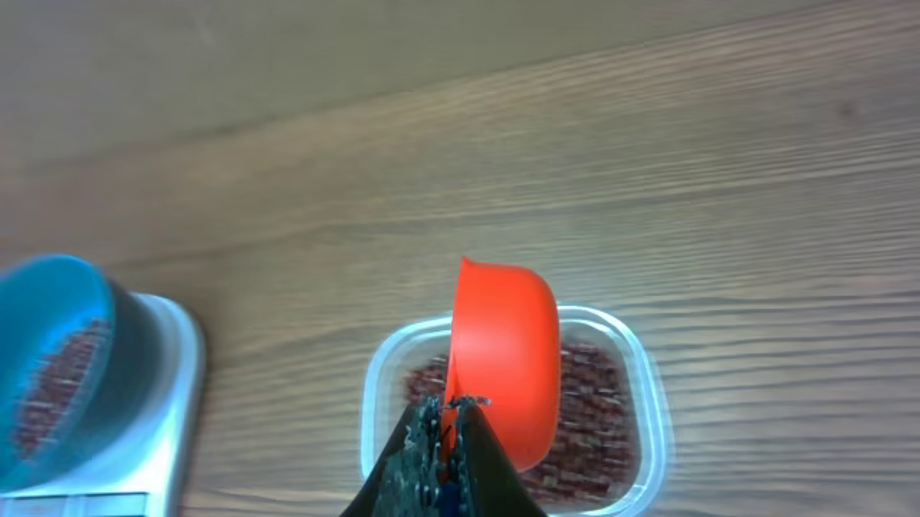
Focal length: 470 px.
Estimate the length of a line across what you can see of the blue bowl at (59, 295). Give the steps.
Actual span ≈ 14.6 cm
Edge pixels: (79, 259), (79, 464)
Span in the image = 464 − 259 = 205 px
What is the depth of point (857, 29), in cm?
37.1
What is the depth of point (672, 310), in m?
0.32
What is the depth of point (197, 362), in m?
0.38
